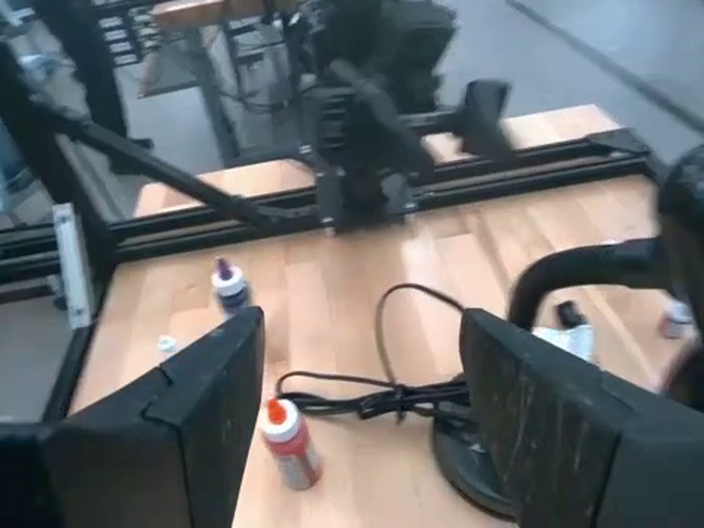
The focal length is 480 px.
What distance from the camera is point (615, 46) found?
2861 mm

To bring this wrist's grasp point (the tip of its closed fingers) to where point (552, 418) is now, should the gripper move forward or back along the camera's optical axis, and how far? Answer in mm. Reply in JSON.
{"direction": "back", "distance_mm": 38}

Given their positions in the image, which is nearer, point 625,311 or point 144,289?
point 625,311

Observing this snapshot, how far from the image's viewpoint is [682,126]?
2182 millimetres

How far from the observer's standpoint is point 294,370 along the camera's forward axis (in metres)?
0.485

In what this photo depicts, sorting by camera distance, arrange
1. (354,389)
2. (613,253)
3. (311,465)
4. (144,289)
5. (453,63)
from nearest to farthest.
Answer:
1. (613,253)
2. (311,465)
3. (354,389)
4. (144,289)
5. (453,63)

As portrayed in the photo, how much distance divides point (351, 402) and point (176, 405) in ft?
1.242

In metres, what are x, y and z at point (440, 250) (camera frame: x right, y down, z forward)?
(0.107, -0.017, 0.592)

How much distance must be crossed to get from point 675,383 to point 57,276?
2.305 feet

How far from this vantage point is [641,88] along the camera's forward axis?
245.6cm

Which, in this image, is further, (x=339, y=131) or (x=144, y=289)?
(x=144, y=289)

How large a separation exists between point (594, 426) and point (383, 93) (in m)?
0.338

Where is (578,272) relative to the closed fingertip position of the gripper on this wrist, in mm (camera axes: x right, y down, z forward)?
(123, -14, 163)

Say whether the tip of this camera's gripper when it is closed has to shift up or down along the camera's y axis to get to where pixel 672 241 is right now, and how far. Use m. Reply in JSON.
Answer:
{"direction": "up", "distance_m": 0.028}

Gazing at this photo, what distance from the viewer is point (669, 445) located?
2.20 inches

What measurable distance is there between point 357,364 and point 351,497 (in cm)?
13.1

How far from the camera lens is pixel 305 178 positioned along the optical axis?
0.730 meters

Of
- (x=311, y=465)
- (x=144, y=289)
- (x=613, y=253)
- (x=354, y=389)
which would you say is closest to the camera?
(x=613, y=253)

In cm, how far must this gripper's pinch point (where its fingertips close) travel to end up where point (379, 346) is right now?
39.4

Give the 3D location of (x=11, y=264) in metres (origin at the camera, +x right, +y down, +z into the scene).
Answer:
(-0.482, 0.001, 0.632)

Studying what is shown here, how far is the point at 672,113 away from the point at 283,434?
8.457 feet

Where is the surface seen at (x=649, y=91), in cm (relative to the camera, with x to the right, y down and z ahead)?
(145.2, -84.7, 243.6)

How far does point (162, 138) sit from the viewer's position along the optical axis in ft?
8.758

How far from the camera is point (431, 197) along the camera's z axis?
643mm

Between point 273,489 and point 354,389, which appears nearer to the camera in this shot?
point 273,489

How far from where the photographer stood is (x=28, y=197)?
1.650m

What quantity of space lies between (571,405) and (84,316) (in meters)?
0.609
